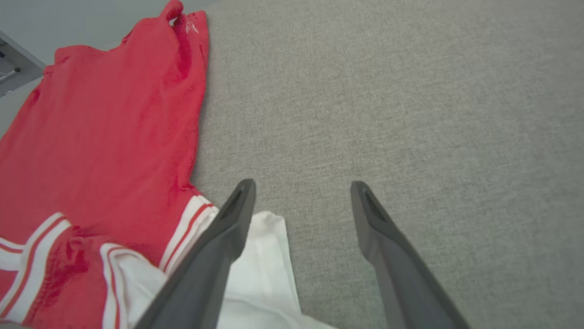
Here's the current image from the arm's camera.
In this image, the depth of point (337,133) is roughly 6.6 in.
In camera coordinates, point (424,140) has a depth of 5.9 in.
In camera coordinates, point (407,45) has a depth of 7.5 in.
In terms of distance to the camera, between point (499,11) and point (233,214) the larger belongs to point (499,11).
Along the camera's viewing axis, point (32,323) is 5.9 in out.
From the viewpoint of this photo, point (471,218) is 5.0 in away.
